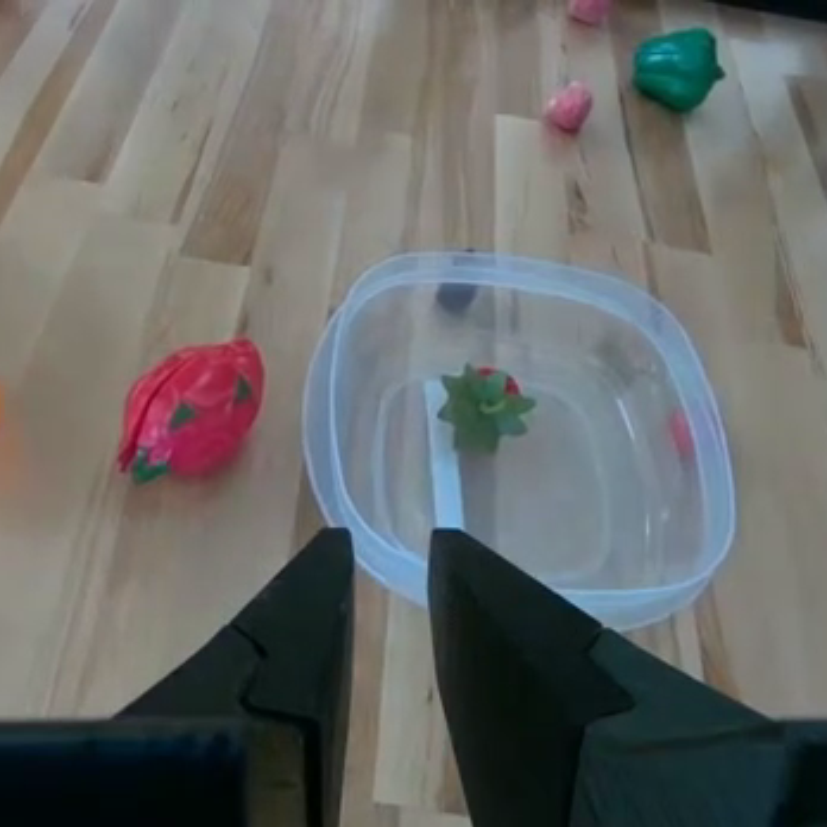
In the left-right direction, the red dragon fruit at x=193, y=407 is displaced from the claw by seven centimetres to the left.
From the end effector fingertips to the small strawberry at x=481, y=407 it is twenty-six centimetres.
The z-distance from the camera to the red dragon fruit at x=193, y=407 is thirty centimetres.
